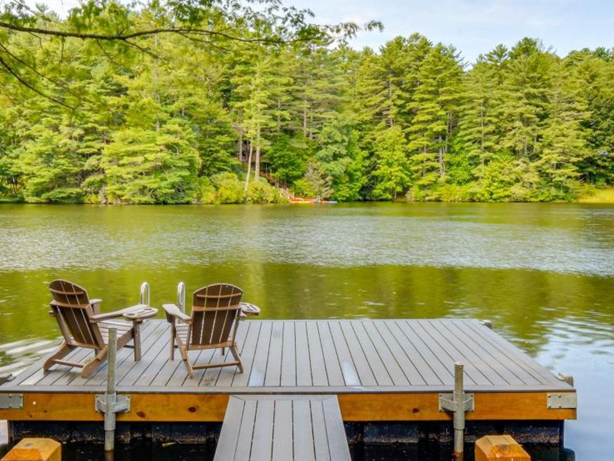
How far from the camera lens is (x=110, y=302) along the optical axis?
10529 millimetres

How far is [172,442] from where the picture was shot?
506cm

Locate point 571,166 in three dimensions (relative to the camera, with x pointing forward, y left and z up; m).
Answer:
(49.73, -21.93, 5.42)

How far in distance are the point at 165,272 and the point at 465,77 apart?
4927 cm

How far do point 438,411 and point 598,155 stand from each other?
52.0 m

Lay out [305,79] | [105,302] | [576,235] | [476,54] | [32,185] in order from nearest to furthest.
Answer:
1. [105,302]
2. [576,235]
3. [32,185]
4. [305,79]
5. [476,54]

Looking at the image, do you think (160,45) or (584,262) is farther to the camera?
(584,262)

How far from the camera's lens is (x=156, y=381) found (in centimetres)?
508

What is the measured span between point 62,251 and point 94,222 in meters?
9.80

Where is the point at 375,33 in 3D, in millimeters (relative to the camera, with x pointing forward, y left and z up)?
(4969, -580, 1691)

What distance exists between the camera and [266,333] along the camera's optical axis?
22.8ft

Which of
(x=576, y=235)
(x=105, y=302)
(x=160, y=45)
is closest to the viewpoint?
(x=160, y=45)

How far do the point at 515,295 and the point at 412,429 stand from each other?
24.9 ft

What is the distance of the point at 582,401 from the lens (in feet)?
20.8

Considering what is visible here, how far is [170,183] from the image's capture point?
41.8 meters

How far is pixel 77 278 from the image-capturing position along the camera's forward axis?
13191mm

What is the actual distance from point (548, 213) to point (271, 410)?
3378cm

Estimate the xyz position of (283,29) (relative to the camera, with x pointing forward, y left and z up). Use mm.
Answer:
(4442, 189, 1554)

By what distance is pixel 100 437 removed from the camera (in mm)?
5015

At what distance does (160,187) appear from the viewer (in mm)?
41932

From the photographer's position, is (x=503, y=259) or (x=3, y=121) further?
(x=503, y=259)

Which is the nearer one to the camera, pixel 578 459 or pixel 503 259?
pixel 578 459

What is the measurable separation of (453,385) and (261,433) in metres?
1.73
